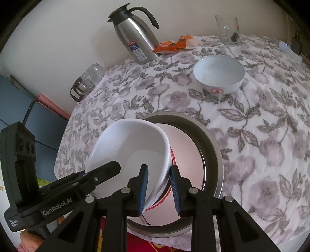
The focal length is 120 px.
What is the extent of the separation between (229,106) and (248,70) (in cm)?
14.8

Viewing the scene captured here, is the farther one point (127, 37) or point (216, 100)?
point (127, 37)

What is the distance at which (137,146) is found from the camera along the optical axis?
17.7 centimetres

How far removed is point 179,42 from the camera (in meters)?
0.33

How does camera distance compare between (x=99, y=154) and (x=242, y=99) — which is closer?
(x=99, y=154)

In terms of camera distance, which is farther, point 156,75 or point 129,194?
point 156,75

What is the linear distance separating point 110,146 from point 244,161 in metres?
0.22

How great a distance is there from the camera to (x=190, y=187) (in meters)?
0.08

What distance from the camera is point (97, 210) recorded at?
0.201 feet

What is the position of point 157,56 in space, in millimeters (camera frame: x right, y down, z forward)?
(1, -325, 406)

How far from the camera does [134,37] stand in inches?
12.62

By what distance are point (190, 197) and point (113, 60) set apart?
30.96 inches

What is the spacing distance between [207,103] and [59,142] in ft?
5.39

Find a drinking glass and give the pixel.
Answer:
(228, 29)

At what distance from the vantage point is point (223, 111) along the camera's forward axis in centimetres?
21.0

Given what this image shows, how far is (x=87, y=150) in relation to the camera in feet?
1.21

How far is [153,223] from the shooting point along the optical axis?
152 millimetres

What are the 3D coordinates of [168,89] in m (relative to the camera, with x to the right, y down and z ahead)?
(0.030, -0.126, 0.302)
